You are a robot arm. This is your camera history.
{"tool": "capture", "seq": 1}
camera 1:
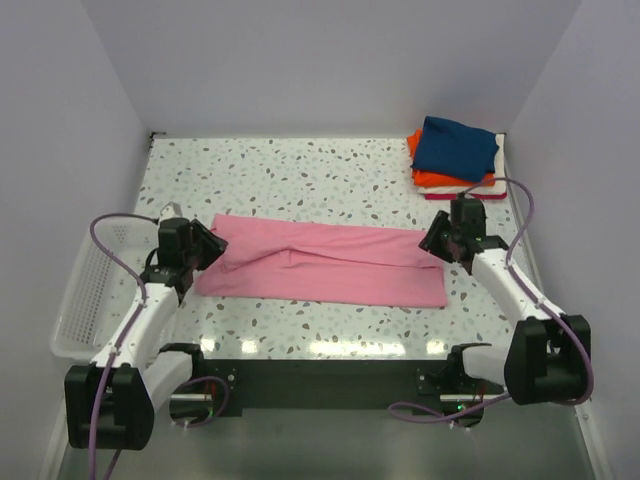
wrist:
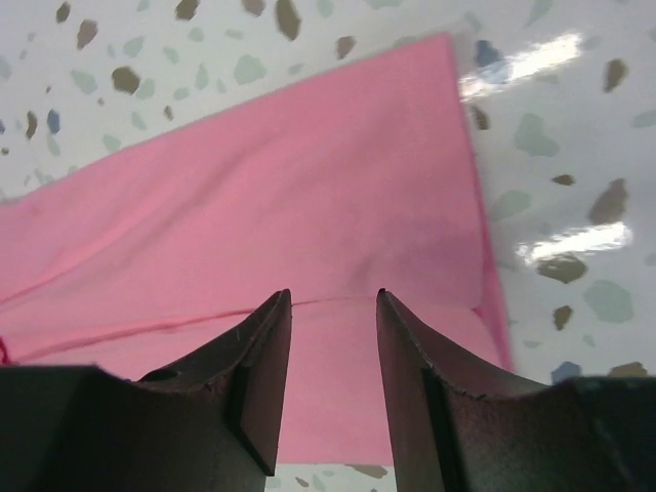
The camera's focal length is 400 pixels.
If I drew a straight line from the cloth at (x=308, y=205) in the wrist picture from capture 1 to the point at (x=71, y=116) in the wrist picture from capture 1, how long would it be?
0.177 meters
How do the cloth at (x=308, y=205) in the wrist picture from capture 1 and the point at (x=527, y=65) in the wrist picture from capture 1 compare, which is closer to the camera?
the point at (x=527, y=65) in the wrist picture from capture 1
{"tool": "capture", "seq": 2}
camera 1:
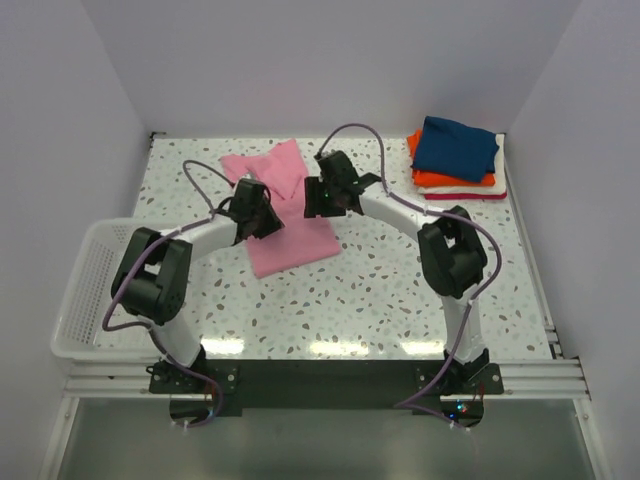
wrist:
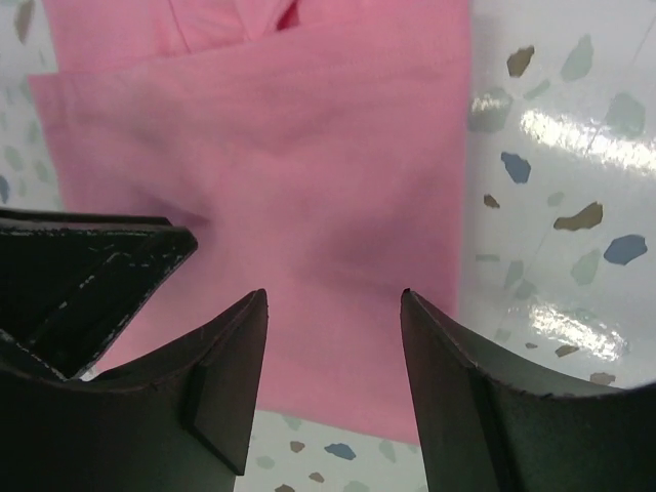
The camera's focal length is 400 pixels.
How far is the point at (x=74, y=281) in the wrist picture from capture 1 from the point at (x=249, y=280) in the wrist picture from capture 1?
0.155 meters
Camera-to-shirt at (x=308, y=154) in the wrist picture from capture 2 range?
0.187 meters
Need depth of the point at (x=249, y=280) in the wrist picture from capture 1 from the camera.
0.252 meters
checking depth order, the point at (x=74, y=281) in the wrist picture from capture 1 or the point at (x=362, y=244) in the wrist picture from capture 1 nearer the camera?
the point at (x=362, y=244) in the wrist picture from capture 1
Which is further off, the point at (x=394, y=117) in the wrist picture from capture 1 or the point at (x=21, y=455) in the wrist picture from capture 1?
the point at (x=394, y=117) in the wrist picture from capture 1
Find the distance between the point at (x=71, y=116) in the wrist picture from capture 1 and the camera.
0.265 meters
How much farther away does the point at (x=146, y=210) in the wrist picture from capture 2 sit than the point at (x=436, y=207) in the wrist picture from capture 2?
0.060 meters
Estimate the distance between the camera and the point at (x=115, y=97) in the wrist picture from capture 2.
0.218 meters
